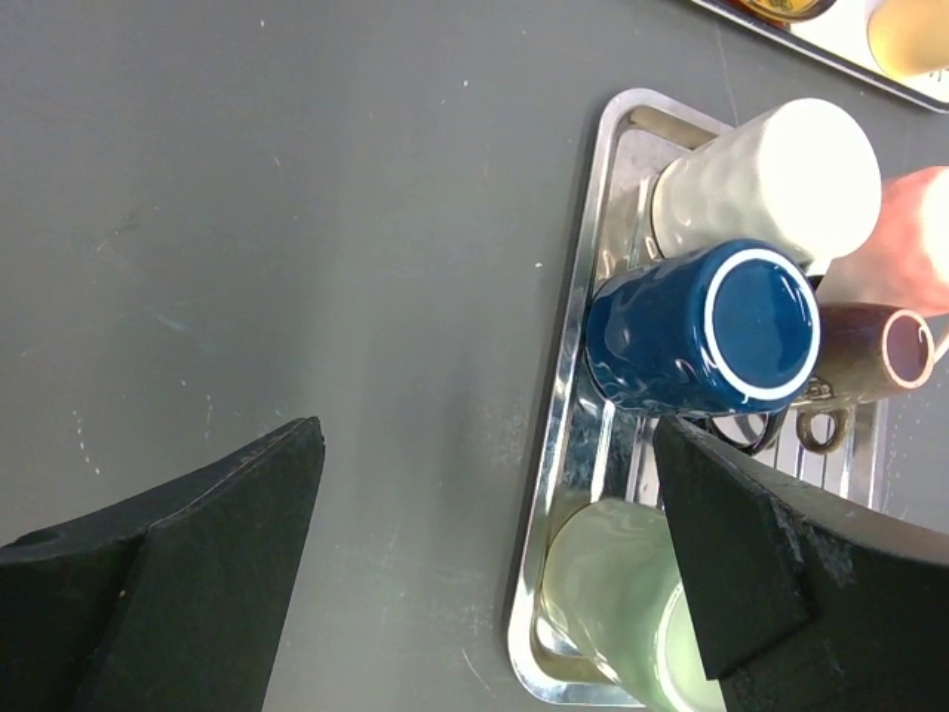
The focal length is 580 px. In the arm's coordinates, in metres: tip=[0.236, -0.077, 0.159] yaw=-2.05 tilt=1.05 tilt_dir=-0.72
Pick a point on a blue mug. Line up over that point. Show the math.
Blue mug: at (713, 335)
Going straight down, the gripper lands at: (376, 432)
Offset right in the image ≈ 0.130 m
Offset up in the image ≈ 0.041 m
Image right, in the arm's axes = (cos(yaw), sin(yaw)) = (cos(-2.05), sin(-2.05)) = (-0.461, -0.887)
Image up, in the arm's axes = (-sin(yaw), cos(yaw)) = (0.887, -0.461)
Move = offset right · image right + offset up · image up = 0.130 · (-0.461, -0.887) + 0.041 · (0.887, -0.461) = (-0.024, -0.134) m
New position = tip + move = (0.236, -0.077) + (-0.024, -0.134) = (0.212, -0.211) m
Length of the move = √((-0.024)² + (-0.134)²) = 0.136 m
Lined up before moving (within 0.02 m)? 0.136 ≥ 0.02, so no
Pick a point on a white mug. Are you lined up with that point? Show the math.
White mug: at (770, 186)
Going straight down, the gripper lands at: (376, 432)
Offset right in the image ≈ 0.169 m
Offset up in the image ≈ 0.117 m
Image right, in the arm's axes = (cos(yaw), sin(yaw)) = (cos(-2.05), sin(-2.05)) = (-0.461, -0.887)
Image up, in the arm's axes = (-sin(yaw), cos(yaw)) = (0.887, -0.461)
Move = offset right · image right + offset up · image up = 0.169 · (-0.461, -0.887) + 0.117 · (0.887, -0.461) = (0.026, -0.204) m
New position = tip + move = (0.236, -0.077) + (0.026, -0.204) = (0.262, -0.281) m
Length of the move = √(0.026² + (-0.204)²) = 0.206 m
Lined up (within 0.02 m)? 0.206 ≥ 0.02, so no
